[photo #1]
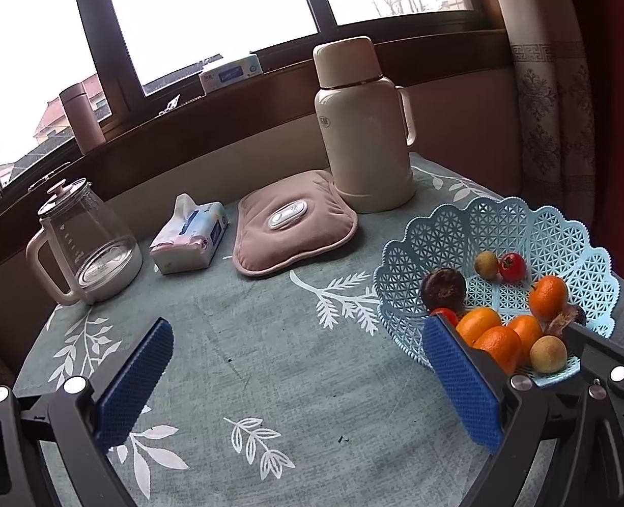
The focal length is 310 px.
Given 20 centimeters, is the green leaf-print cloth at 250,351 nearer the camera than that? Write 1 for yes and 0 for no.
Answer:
0
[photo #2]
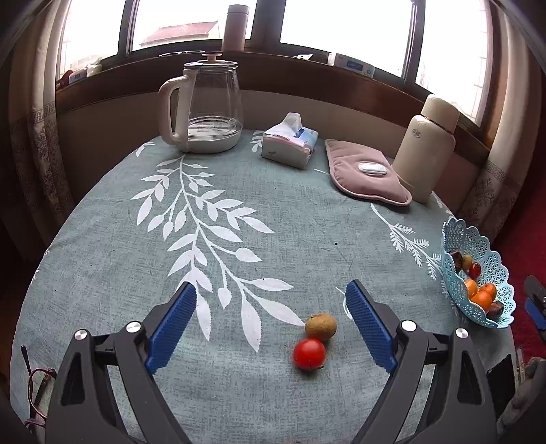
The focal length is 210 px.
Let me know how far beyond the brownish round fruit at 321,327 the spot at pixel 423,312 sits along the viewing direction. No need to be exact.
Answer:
Looks like 4 centimeters.
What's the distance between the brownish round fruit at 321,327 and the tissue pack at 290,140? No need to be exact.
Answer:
Looks like 33 centimeters.
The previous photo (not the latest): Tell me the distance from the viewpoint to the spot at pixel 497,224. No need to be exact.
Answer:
It's about 29 centimeters away.
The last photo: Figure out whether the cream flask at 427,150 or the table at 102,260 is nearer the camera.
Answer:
The nearer one is the table.
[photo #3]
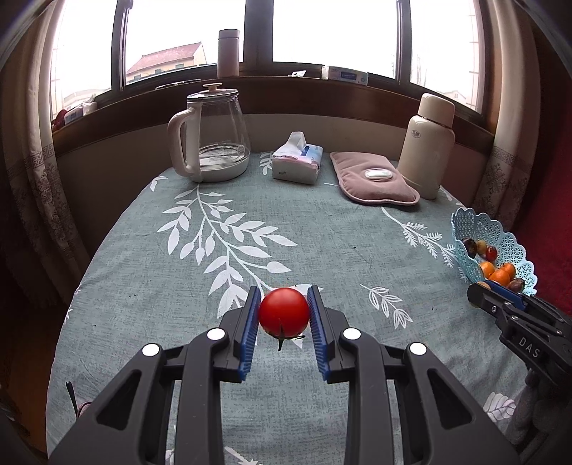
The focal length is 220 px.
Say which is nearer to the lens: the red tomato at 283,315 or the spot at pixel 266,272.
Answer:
The red tomato at 283,315 is nearer the lens.
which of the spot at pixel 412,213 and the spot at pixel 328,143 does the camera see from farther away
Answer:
Farther: the spot at pixel 328,143
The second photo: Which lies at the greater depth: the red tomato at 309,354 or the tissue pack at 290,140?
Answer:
the tissue pack
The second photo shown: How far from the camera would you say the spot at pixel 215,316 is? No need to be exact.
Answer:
Roughly 17 centimeters from the viewpoint.
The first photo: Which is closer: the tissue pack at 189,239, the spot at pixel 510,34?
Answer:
the tissue pack at 189,239
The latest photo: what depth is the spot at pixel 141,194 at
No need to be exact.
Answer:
Depth: 38 centimeters.
